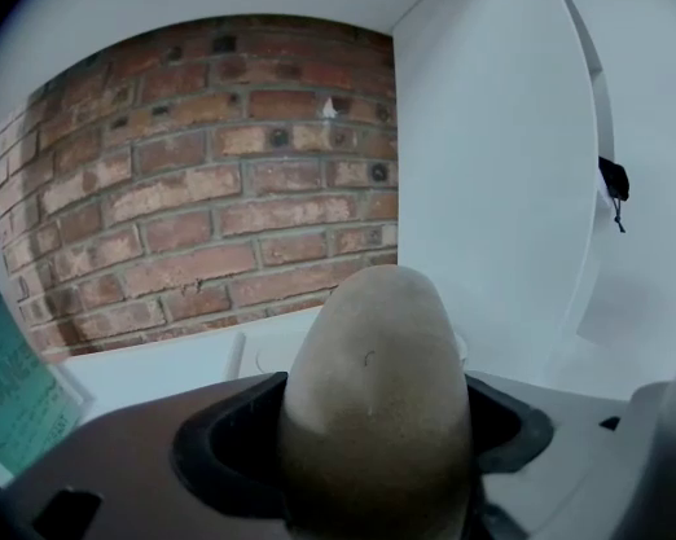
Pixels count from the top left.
Q1. Guess how far point (x=472, y=240) is from the lens. In inches, please. No need to be exact.
A1. About 6 inches

Q2. Guess how far point (x=495, y=281) is from the lens. In inches, please. No need to be exact.
A2. About 6 inches

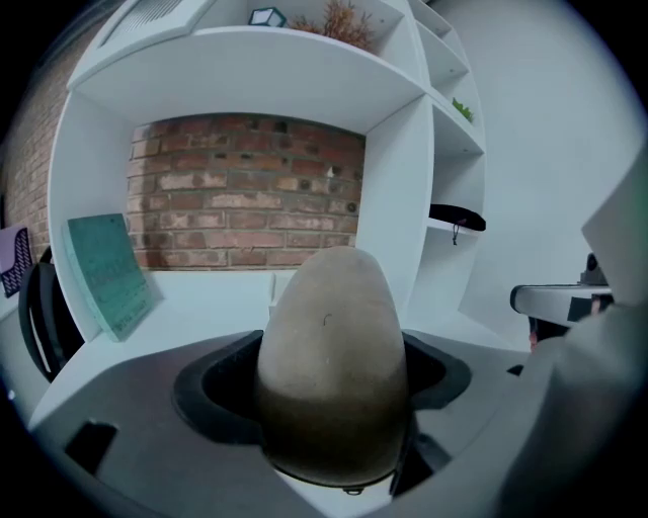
Q3. Guess how far point (x=386, y=267) is from the lens. In inches, please. No need to be exact.
A3. About 13 inches

Q4. Guess how far point (x=399, y=236) is from the lens. In inches, please. No need to be exact.
A4. About 11 inches

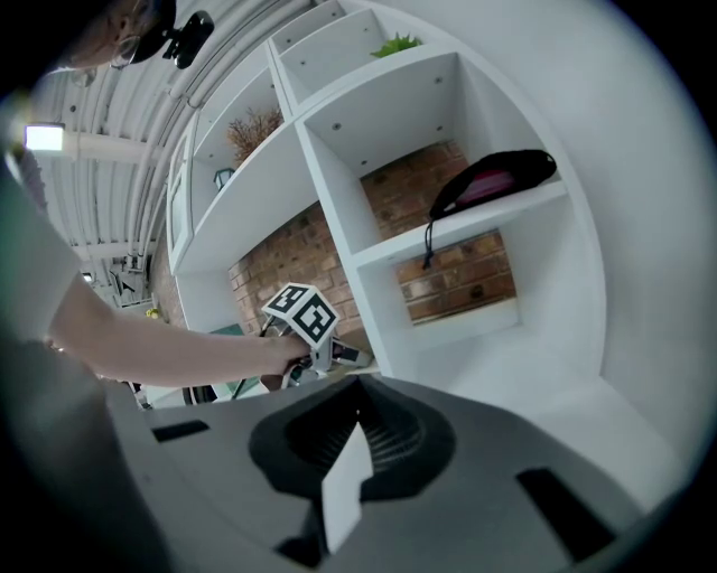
Q5. Guess how far point (x=234, y=309) is from the lens. In inches, please. No need to be exact.
A5. About 25 inches

Q6. Guess how far point (x=297, y=276) is from the lens. In inches, please. No need to be exact.
A6. About 24 inches

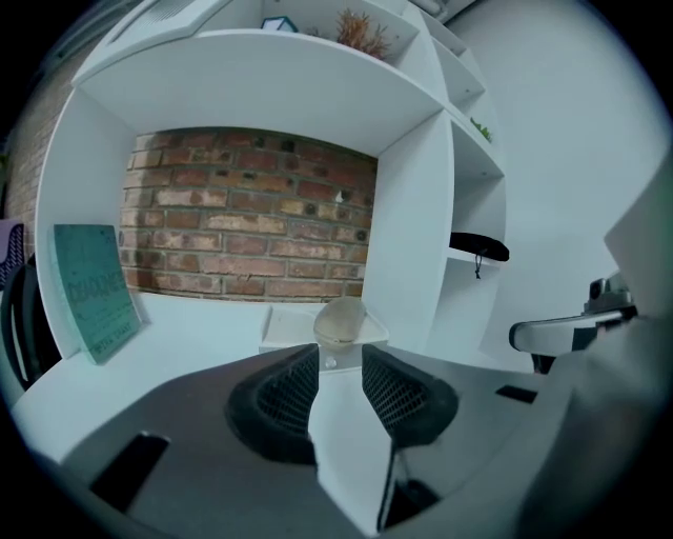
Q7. Guess how far point (x=338, y=391) is from the lens. In inches, please. No need to be exact.
A7. About 9 inches

Q8. Guess how far point (x=272, y=297) is from the lens. In inches, please. No need to be exact.
A8. About 17 inches

